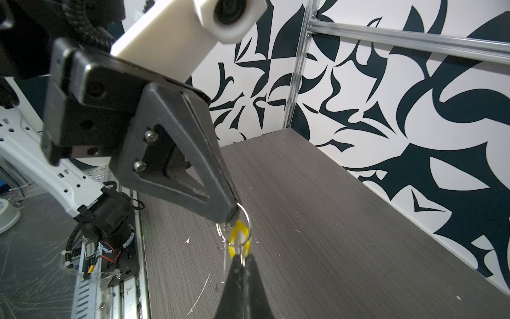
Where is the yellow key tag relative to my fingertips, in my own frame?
Left: 0.1 cm, up: 0.8 cm, forward: 1.3 cm.
